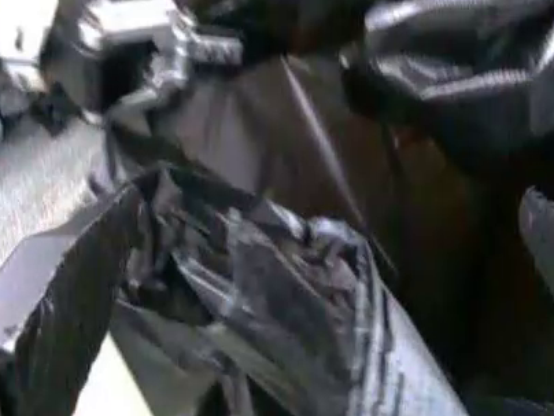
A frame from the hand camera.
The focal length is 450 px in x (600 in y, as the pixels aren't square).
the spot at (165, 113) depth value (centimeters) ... 24.6
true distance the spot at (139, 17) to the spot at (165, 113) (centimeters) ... 4.5
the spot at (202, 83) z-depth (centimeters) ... 24.5
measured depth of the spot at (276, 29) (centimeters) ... 24.0
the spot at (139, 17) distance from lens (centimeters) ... 21.3
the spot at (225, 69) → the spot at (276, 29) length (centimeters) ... 3.3
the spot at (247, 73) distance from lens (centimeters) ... 25.3
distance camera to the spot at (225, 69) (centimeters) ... 24.7
